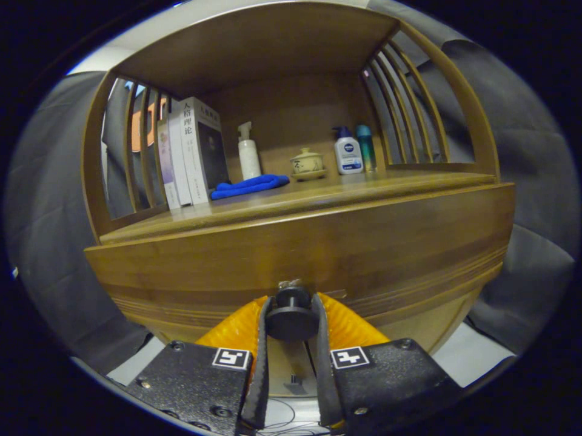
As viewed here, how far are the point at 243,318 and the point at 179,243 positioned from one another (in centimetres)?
8.7

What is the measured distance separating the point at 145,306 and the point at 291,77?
776mm

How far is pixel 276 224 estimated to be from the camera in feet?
0.448

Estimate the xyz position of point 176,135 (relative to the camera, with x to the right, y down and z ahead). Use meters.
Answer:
(-0.264, -0.219, 0.352)

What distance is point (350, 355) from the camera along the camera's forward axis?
2.56 inches

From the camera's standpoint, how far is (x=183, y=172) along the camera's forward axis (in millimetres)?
377

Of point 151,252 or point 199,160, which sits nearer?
point 151,252

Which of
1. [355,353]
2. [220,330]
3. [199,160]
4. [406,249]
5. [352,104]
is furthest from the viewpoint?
[352,104]

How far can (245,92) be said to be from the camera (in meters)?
0.525

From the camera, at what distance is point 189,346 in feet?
0.221

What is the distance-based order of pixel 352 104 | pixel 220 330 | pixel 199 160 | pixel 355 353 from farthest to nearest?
pixel 352 104
pixel 199 160
pixel 220 330
pixel 355 353

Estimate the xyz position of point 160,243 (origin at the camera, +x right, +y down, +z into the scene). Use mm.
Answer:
(-116, 25, 145)

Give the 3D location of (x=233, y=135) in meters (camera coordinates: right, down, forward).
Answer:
(-0.186, -0.304, 0.560)

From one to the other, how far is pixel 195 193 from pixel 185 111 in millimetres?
235

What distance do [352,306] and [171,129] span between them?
511 mm

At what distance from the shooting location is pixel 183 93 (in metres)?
0.400

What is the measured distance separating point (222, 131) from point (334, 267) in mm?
606

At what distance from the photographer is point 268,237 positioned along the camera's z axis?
0.456 ft

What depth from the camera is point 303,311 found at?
0.112 m

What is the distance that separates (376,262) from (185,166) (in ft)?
1.373

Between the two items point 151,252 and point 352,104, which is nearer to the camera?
point 151,252

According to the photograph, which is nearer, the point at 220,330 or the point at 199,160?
the point at 220,330

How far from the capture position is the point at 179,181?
382 mm
